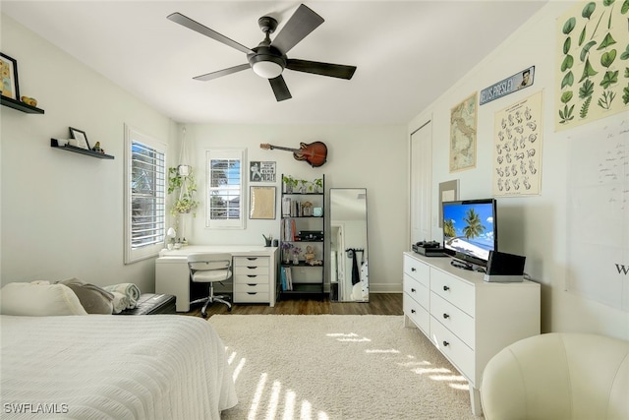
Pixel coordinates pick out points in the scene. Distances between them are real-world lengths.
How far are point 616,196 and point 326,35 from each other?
201 cm

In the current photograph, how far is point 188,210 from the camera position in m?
4.03

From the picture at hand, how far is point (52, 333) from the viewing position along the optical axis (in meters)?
1.32

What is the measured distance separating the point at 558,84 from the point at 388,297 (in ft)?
10.2

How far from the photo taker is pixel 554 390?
3.82 feet

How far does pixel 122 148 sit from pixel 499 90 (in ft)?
12.4

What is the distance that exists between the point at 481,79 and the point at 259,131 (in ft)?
9.73

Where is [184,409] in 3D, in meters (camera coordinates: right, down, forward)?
(-0.58, 0.88, 1.18)

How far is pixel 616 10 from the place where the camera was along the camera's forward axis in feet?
4.44

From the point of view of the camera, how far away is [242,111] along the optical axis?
3654mm

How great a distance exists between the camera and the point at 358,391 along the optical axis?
1895mm

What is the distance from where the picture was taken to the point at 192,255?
125 inches

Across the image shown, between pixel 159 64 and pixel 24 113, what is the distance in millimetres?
1071

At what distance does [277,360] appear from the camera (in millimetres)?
2295

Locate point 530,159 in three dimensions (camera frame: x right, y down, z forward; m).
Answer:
(1.51, -0.35, 1.88)

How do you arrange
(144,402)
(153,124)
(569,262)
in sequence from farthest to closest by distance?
1. (153,124)
2. (569,262)
3. (144,402)

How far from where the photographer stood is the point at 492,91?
7.42ft

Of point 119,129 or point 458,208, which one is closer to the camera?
point 458,208

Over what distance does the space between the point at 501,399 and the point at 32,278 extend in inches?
122

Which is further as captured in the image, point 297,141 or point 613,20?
point 297,141

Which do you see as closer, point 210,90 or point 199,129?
point 210,90

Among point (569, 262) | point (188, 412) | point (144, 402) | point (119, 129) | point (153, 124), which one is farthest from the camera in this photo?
point (153, 124)

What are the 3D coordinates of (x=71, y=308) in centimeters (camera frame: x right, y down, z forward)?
(-147, 60, 162)
